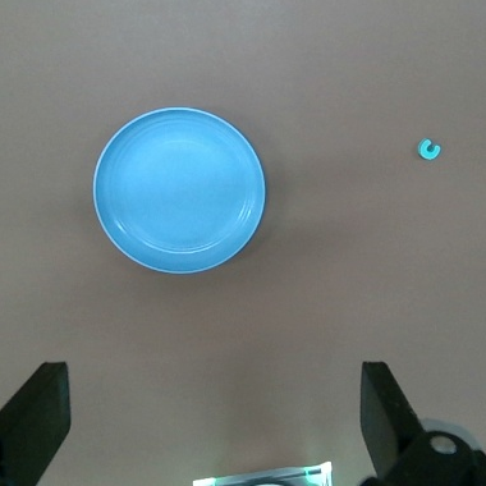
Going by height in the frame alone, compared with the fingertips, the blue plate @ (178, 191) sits higher.
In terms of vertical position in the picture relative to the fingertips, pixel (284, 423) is further down.
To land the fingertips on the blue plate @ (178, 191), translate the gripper 2.9 inches to the left, 0.6 inches up and 17.2 inches forward.
